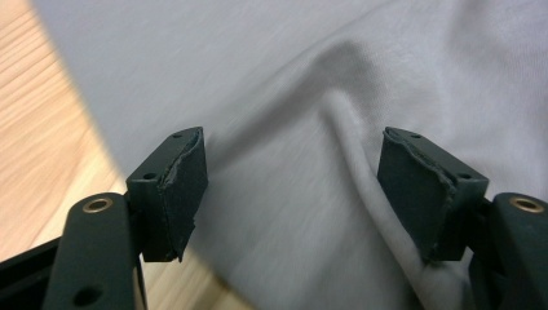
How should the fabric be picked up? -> Pinch a raised fold gently.
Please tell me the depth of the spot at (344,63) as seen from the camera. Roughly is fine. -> Approximately 5 inches.
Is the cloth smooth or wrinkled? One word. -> Wrinkled
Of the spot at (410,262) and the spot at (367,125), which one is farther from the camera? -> The spot at (367,125).
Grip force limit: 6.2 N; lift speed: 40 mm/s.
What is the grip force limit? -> The grip force limit is 6.2 N.
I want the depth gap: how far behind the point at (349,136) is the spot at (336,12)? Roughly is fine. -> Approximately 2 inches.
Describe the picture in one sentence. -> A gripper's two black fingers are open over a rumpled grey cloth lying on a light wooden surface.
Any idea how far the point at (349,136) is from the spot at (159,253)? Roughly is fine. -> Approximately 3 inches.
